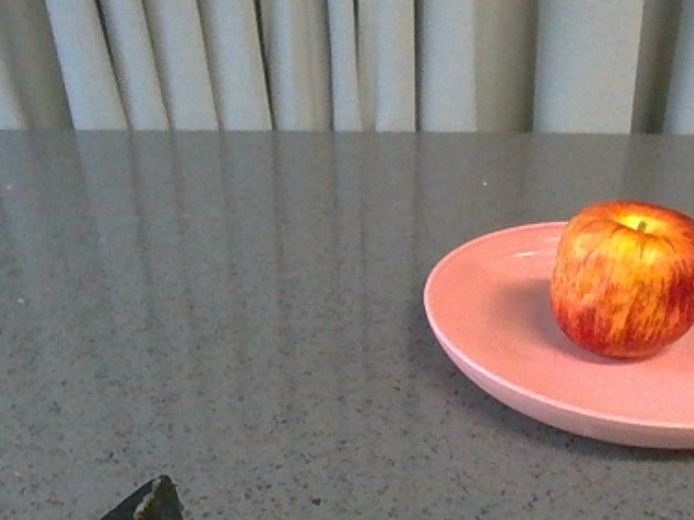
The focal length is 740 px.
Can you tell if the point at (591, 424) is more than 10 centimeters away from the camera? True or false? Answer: True.
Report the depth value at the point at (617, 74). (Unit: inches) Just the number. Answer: 27.4
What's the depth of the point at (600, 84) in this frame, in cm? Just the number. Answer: 70.0
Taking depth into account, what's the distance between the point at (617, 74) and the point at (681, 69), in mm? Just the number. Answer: 67
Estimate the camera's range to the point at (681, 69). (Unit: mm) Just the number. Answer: 702
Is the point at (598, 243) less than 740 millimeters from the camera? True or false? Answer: True.
